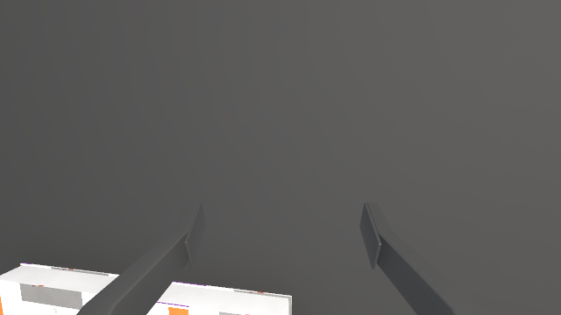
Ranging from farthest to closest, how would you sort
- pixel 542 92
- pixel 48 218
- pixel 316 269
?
1. pixel 48 218
2. pixel 316 269
3. pixel 542 92

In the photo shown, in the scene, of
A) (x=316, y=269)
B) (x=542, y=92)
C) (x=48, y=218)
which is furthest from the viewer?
(x=48, y=218)

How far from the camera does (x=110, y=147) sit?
8.12 inches

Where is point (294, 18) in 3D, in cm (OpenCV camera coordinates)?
(0.8, -7.9, 16.7)

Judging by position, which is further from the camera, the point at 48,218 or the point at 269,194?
the point at 48,218

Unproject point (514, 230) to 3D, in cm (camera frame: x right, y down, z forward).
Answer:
(12.4, 3.9, 15.7)

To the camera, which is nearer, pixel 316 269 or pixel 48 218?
pixel 316 269

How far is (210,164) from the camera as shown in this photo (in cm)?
19.1

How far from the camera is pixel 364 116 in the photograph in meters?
0.17

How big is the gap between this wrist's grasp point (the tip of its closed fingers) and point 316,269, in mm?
68

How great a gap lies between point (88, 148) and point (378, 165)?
0.20 metres

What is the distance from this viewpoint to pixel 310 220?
0.595 ft

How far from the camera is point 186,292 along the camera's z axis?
0.652 feet

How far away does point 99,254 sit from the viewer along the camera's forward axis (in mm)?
222

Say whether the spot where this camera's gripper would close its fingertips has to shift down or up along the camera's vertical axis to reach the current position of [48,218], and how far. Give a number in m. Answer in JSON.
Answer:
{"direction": "down", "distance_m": 0.020}

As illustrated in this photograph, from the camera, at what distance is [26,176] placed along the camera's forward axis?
0.23 metres

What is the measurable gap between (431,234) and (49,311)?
0.851 feet

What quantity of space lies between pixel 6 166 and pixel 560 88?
0.36 m

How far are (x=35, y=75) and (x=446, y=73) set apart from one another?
10.59 inches

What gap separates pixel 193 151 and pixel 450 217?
0.517 feet

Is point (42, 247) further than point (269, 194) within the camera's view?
Yes

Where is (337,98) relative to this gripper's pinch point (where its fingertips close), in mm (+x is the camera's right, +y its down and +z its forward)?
(32, -60, 30)

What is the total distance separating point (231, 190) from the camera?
190 millimetres

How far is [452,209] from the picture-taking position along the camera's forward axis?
0.16 meters

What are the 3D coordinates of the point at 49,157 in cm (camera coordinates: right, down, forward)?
(-17.1, 0.0, 21.9)

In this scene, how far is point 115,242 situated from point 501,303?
0.821ft

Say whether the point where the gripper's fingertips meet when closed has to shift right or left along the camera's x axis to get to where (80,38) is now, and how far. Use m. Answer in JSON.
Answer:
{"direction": "left", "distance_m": 0.136}
